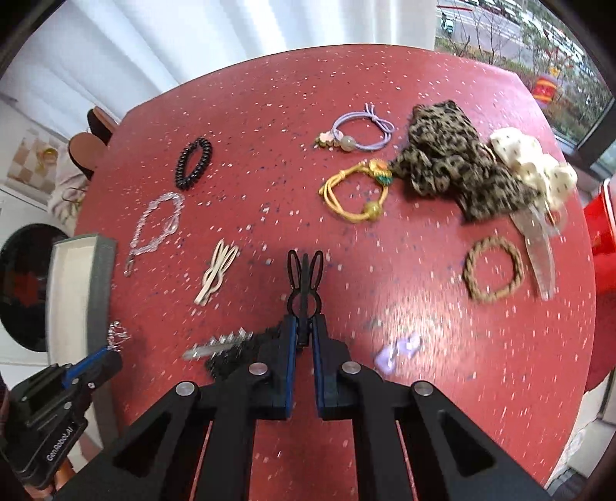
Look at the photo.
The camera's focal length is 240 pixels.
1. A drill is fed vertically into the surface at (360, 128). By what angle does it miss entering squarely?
0 degrees.
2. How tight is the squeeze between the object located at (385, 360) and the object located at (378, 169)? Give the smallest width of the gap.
8.3 cm.
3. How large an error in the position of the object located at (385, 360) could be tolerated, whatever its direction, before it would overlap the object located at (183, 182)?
22.1 cm.
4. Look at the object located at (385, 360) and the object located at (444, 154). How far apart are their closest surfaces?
8.8 cm.
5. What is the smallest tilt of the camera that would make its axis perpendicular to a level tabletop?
19 degrees.
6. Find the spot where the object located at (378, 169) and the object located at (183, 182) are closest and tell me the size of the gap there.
12.5 cm.
